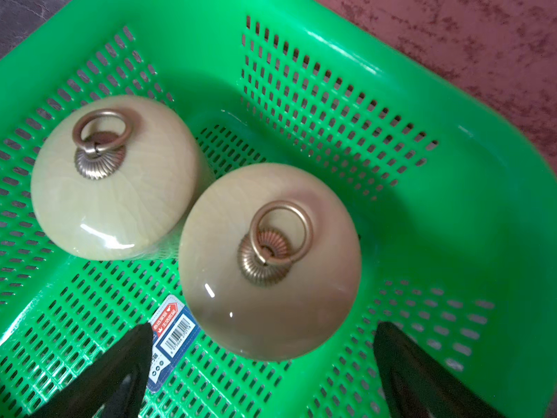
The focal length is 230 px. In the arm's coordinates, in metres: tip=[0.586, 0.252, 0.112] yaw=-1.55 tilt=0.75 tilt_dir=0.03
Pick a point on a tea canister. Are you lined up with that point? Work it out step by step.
Tea canister: at (269, 260)
Spot straight below the gripper: (260, 339)
Error right in the picture: about 0.003 m
Error up in the picture: about 0.029 m
Picture right, in the arm's axes = (cos(yaw), sin(yaw)) = (cos(-1.55), sin(-1.55)) = (0.021, -1.000)
Picture up, in the arm's axes = (-sin(yaw), cos(yaw)) = (1.000, 0.021)
Move = error right * picture right + error up * picture up = 0.003 * (0.021, -1.000) + 0.029 * (1.000, 0.021) = (0.029, -0.002) m
New position = tip + move = (0.586, 0.252) + (0.029, -0.002) = (0.615, 0.250) m
Length of the move = sqrt(0.029^2 + (-0.002)^2) = 0.029 m
Lined up (within 0.02 m)? 0.029 >= 0.02, so no
